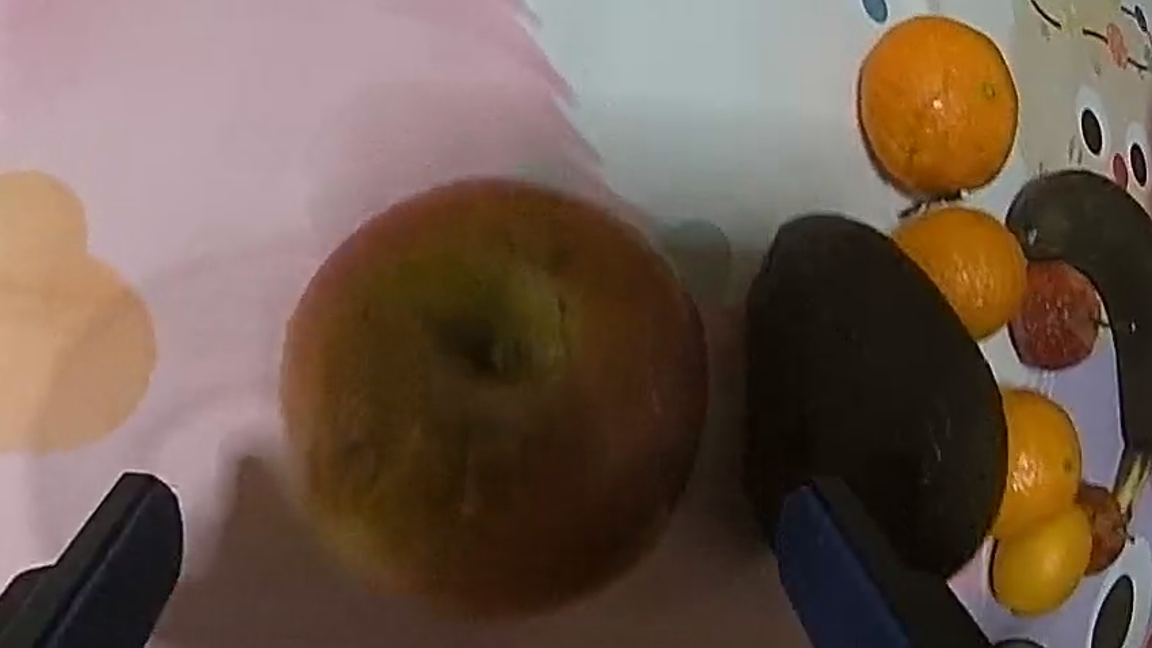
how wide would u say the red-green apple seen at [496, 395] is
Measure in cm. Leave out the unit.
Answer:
5.7
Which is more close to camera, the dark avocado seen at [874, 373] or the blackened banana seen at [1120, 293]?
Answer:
dark avocado
